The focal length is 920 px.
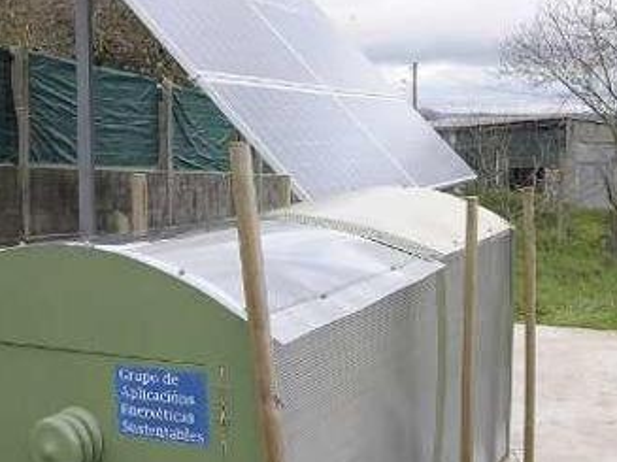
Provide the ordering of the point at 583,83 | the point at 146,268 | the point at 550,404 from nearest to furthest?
the point at 146,268 < the point at 550,404 < the point at 583,83

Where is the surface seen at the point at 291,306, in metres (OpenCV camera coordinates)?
(-0.05, 0.24, 2.86)

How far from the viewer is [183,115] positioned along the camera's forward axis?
10.8m

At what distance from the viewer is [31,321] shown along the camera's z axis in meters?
2.87

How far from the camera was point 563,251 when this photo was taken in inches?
657

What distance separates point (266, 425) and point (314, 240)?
1.29 metres

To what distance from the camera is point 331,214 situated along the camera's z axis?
13.4 ft

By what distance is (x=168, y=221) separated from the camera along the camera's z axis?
410 inches

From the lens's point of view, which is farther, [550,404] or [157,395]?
[550,404]

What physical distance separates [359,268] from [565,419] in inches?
150

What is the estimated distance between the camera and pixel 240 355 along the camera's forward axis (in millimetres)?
2552

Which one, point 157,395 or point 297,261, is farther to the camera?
point 297,261

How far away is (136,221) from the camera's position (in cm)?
439

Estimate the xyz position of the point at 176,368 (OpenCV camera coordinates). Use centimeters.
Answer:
(-37, 39, 264)

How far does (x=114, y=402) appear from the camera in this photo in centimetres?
276

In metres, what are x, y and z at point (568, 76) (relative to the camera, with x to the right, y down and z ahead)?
(5.23, -3.09, 18.30)

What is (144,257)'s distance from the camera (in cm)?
270

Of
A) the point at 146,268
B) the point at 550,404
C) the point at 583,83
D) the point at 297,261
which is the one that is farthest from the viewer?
the point at 583,83

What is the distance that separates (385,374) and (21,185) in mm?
5539

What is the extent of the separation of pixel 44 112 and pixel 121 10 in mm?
6559

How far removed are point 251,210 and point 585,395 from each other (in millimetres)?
5568

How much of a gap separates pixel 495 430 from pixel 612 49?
47.7 feet
